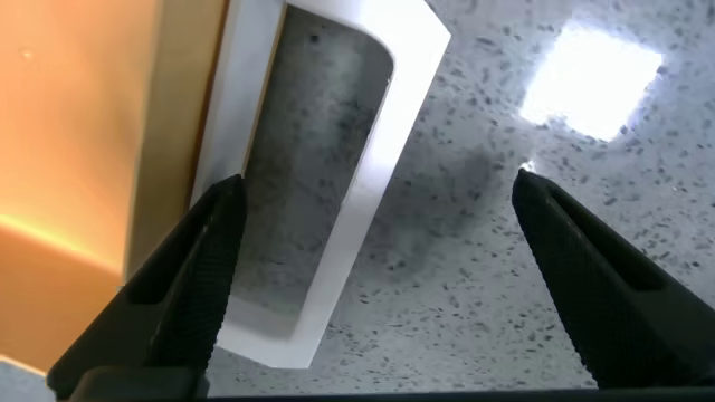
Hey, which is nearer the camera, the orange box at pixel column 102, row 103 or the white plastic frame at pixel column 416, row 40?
The white plastic frame
